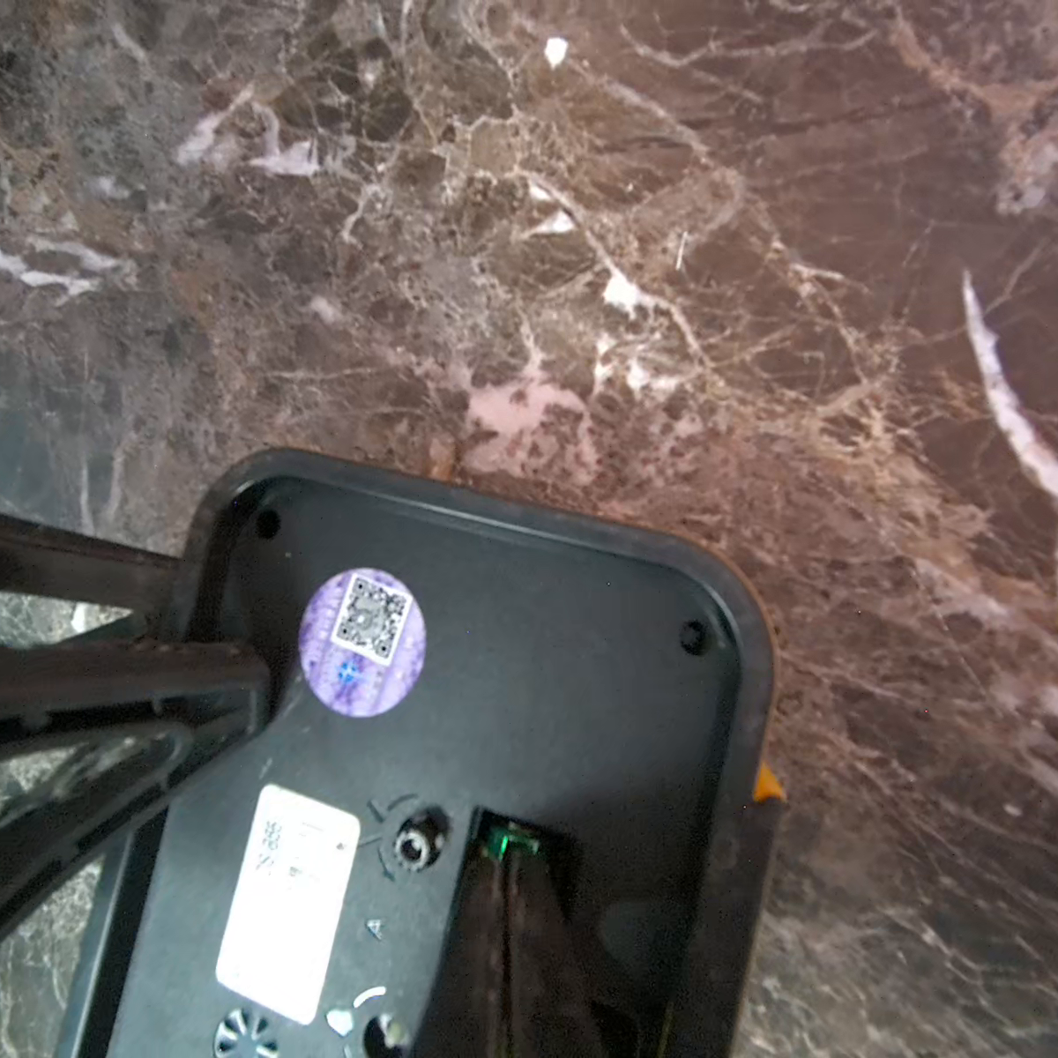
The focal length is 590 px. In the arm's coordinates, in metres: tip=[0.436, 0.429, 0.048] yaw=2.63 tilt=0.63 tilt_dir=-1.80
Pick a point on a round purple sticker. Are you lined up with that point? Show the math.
Round purple sticker: pixel (362, 622)
Spot straight below the gripper: (533, 818)
Offset right in the image ≈ -0.023 m
Offset up in the image ≈ 0.039 m
Image right, in the arm's axes = (cos(yaw), sin(yaw)) = (cos(2.63), sin(2.63)) = (-0.872, 0.490)
Image up, in the arm's axes = (-sin(yaw), cos(yaw)) = (-0.490, -0.872)
Move = offset right × image right + offset up × image up = -0.023 × (-0.872, 0.490) + 0.039 × (-0.490, -0.872) = (0.001, -0.045) m
New position = tip + move = (0.436, 0.429) + (0.001, -0.045) = (0.437, 0.384) m
Length of the move = √(0.001² + (-0.045)²) = 0.045 m
Lined up (within 0.02 m)? 0.045 ≥ 0.02, so no
